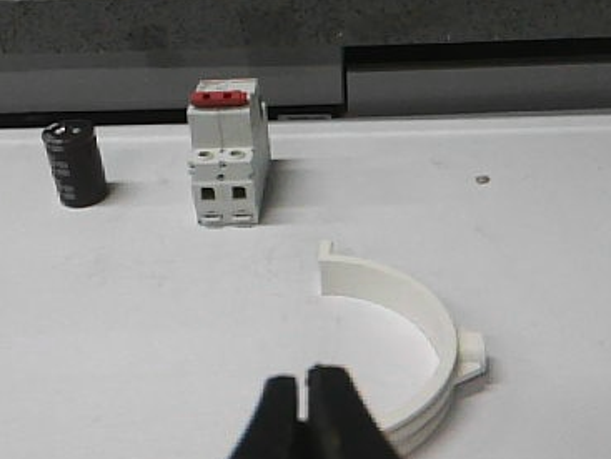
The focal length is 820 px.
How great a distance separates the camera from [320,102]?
1.894 ft

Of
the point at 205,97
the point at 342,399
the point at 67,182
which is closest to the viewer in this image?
the point at 342,399

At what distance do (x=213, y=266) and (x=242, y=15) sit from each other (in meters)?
0.18

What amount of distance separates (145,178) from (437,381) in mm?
263

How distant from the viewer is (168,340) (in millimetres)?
385

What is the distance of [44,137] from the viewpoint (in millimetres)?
472

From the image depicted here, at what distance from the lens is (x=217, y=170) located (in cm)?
44.4

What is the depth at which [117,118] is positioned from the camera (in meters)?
0.59

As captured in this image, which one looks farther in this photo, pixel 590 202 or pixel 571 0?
pixel 571 0

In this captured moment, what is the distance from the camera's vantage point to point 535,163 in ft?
1.64

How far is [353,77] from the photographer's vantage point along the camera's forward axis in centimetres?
56.5

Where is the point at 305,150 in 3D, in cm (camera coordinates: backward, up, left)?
(-53.5, 5.2, 0.0)

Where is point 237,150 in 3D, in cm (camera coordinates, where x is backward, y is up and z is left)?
(-44.8, 4.3, 3.8)

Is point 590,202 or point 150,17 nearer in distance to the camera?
point 590,202

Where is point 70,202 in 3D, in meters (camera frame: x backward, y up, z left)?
(-0.490, 0.016, 0.141)

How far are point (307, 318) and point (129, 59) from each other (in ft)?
0.86

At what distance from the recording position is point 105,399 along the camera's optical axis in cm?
35.5

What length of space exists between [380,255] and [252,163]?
86 mm

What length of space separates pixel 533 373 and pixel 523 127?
0.23 m

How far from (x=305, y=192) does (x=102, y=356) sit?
168 mm

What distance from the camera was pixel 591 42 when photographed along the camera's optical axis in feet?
1.77

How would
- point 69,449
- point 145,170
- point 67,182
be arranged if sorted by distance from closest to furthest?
1. point 69,449
2. point 67,182
3. point 145,170

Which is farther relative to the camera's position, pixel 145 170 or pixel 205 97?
pixel 145 170
